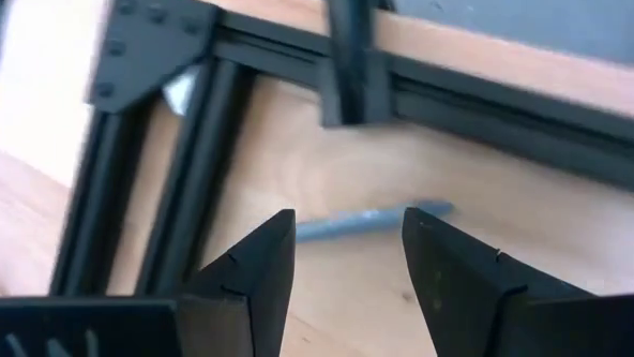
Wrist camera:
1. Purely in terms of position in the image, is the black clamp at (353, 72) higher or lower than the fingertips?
Higher
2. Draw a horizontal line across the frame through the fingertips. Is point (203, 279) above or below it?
Below
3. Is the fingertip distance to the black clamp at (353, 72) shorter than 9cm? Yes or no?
Yes
